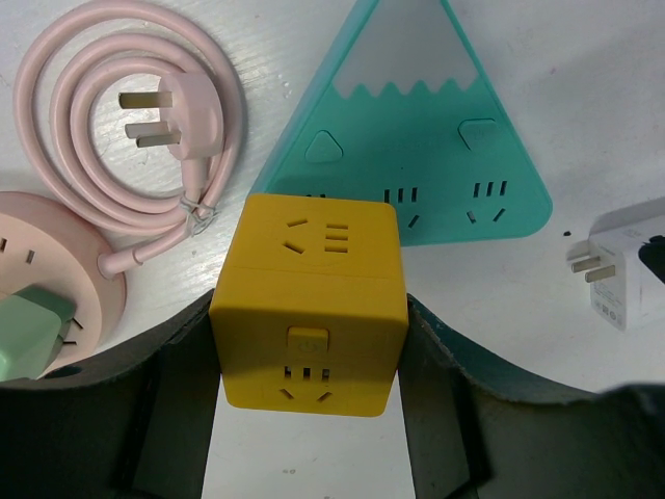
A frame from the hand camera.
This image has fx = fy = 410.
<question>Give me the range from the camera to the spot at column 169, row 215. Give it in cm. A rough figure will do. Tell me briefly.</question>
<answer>The depth of the spot at column 169, row 215 is 21 cm.</answer>
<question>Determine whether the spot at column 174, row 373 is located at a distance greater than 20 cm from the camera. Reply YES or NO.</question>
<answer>NO</answer>
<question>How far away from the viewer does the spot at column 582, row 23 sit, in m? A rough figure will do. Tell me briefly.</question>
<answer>The camera is separated from the spot at column 582, row 23 by 0.19 m.</answer>
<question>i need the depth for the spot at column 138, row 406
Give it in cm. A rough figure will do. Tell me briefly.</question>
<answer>From the lens, the spot at column 138, row 406 is about 8 cm away.</answer>
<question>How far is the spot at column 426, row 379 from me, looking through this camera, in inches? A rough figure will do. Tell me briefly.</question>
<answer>The spot at column 426, row 379 sits 4 in from the camera.</answer>
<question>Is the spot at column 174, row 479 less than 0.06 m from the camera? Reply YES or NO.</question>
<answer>NO</answer>
